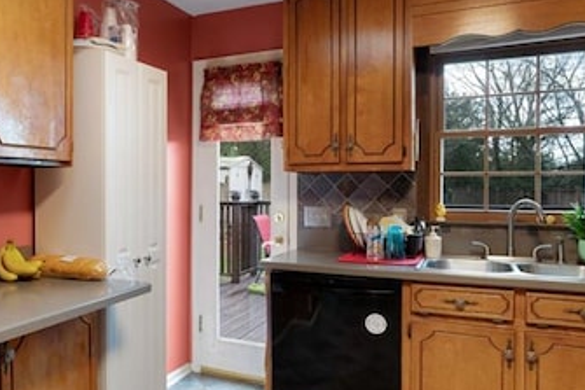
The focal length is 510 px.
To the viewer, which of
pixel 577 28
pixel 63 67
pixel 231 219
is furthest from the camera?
pixel 231 219

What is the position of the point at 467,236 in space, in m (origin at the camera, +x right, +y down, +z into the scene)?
(0.94, 0.23, 3.02)

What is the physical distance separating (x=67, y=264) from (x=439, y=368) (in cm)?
173

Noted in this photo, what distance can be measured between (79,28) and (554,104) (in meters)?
2.49

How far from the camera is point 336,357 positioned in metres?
2.59

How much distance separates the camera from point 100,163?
2.05 m

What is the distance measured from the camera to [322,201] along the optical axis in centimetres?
325

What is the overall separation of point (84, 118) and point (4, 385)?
109 centimetres

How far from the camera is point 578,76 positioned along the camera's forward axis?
2.97 m

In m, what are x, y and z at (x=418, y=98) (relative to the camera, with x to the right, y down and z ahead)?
(0.69, -0.55, 3.09)

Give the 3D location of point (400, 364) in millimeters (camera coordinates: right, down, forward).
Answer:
(489, 802, 2517)

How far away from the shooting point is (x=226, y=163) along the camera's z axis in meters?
3.61

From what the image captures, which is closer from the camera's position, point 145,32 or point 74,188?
point 74,188

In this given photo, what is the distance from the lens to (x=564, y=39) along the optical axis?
2934 mm

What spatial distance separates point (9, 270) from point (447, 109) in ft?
8.17

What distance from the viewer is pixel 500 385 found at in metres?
2.41

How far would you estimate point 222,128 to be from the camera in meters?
3.39

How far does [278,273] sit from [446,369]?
0.89 metres

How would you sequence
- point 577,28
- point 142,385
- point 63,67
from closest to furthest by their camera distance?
1. point 63,67
2. point 142,385
3. point 577,28

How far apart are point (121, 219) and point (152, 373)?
31.3 inches

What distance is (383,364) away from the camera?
253cm

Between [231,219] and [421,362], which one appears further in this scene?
[231,219]
